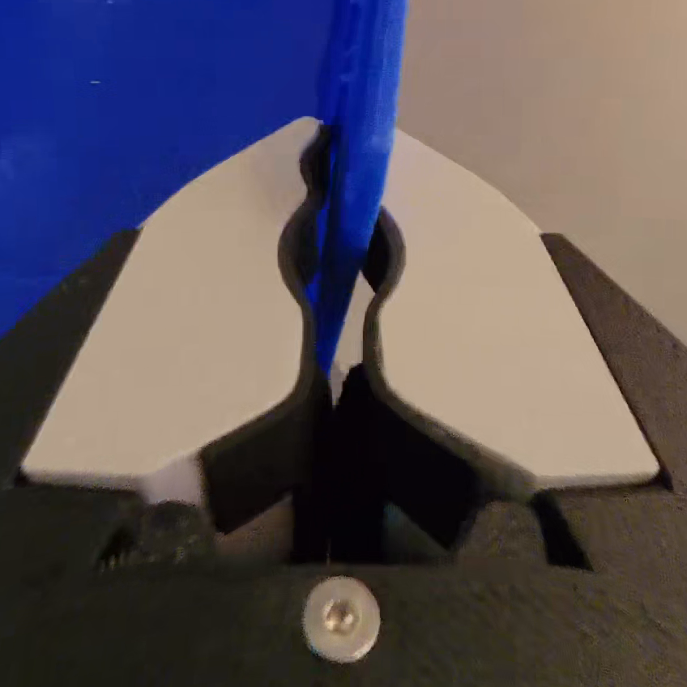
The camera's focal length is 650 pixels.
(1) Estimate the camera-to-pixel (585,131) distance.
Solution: approx. 0.213 metres
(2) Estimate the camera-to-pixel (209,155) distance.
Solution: approx. 0.200 metres
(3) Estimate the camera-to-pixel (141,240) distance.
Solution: approx. 0.092 metres
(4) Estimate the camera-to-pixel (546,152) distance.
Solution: approx. 0.209 metres
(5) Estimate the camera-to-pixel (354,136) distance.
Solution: approx. 0.101 metres
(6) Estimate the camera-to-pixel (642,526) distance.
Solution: approx. 0.067 metres
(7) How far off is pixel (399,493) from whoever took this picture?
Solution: approx. 0.082 metres
